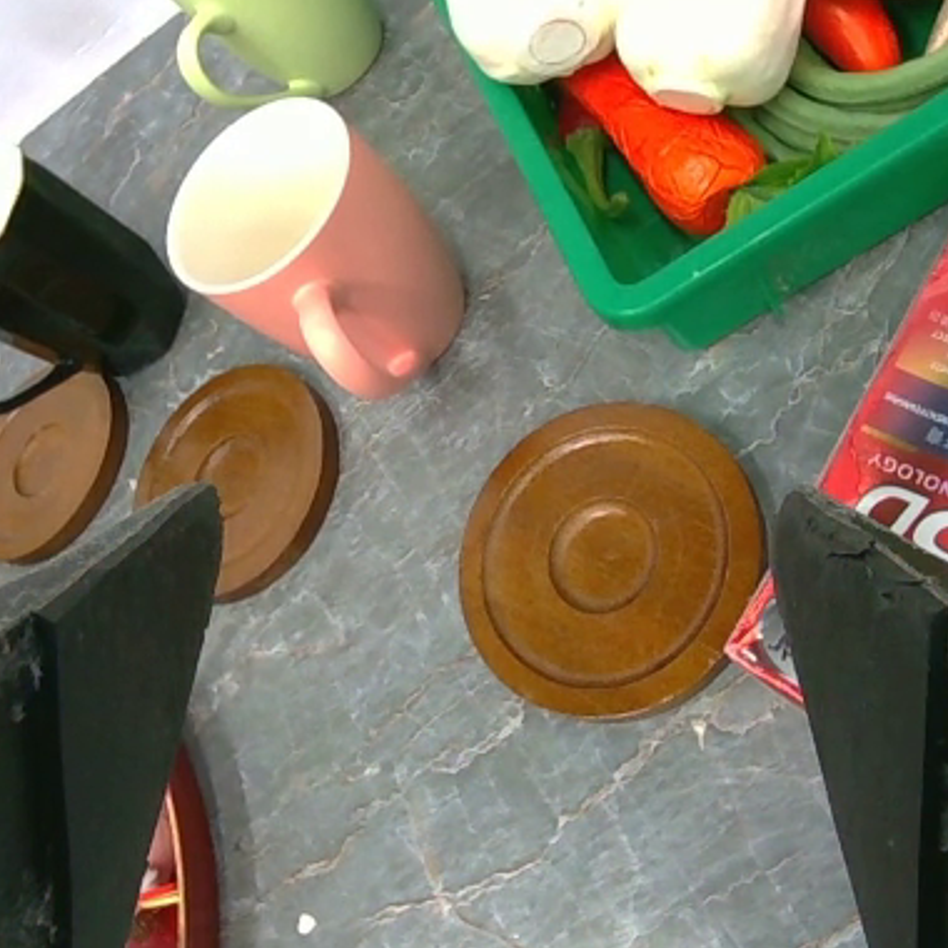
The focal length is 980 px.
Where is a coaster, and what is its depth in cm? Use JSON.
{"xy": [612, 557], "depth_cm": 33.2}
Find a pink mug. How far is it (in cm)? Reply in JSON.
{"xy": [362, 275], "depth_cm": 34.8}
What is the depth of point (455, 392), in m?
0.402
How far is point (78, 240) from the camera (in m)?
0.440
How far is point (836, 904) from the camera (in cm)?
26.7
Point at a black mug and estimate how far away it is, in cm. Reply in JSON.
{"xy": [6, 255], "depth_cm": 41.3}
